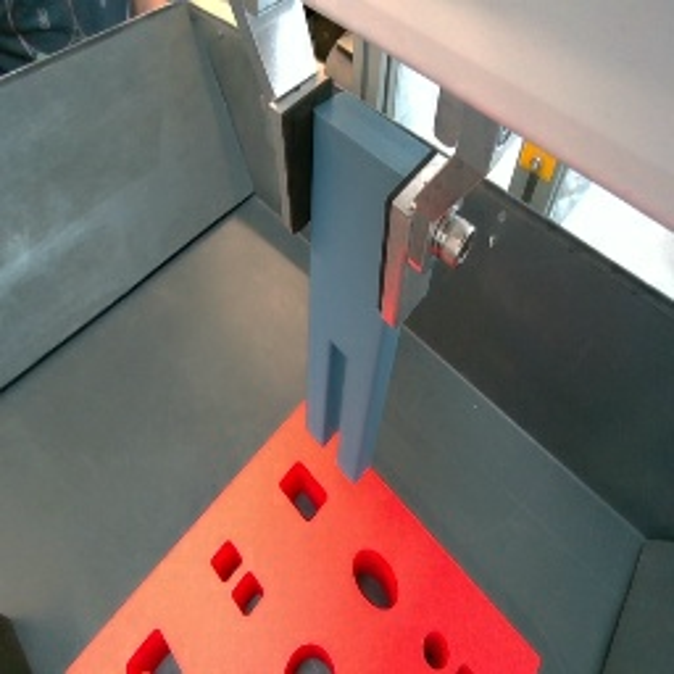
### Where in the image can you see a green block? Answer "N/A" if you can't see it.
N/A

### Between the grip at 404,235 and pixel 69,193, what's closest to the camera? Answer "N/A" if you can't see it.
grip at 404,235

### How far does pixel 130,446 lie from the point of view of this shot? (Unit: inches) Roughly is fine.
16

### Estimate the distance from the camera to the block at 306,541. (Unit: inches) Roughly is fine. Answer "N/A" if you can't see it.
12

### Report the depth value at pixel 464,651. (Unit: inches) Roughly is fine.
11

